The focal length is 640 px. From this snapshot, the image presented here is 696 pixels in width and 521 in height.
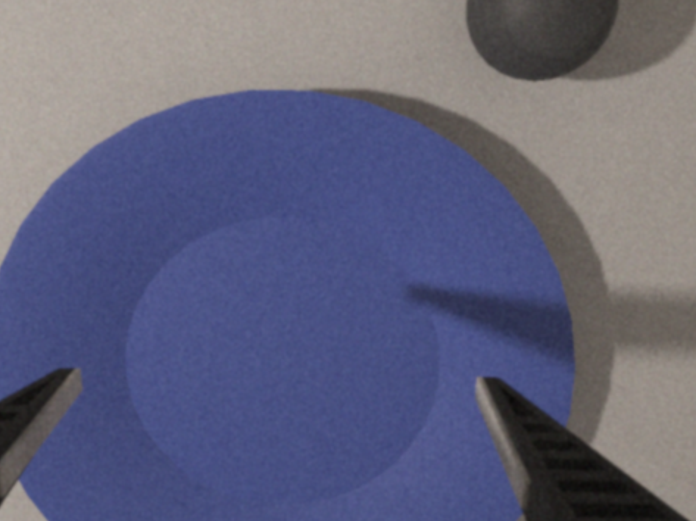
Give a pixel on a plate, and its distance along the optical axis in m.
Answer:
[278,343], 0.218 m

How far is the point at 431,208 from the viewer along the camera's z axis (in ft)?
0.647

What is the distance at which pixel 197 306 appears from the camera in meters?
0.213

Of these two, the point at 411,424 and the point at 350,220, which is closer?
the point at 350,220

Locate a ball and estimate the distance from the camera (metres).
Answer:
(542, 3), 0.155 metres

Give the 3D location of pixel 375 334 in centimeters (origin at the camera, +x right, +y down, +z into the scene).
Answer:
(0.9, 2.5, 21.8)

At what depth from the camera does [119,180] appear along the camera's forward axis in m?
0.188

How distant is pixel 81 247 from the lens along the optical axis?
0.643ft

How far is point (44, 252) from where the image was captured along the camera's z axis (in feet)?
0.634

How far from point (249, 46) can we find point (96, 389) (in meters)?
0.125

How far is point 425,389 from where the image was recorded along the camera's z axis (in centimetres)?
22.5

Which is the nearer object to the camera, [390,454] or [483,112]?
[483,112]

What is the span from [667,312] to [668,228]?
0.099ft

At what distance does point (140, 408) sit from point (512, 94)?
16.4 cm

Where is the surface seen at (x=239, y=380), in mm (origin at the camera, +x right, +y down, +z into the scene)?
(-38, 41, 222)

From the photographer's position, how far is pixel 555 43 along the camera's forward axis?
0.160m

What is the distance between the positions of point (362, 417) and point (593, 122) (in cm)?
12.5

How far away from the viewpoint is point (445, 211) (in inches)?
7.76
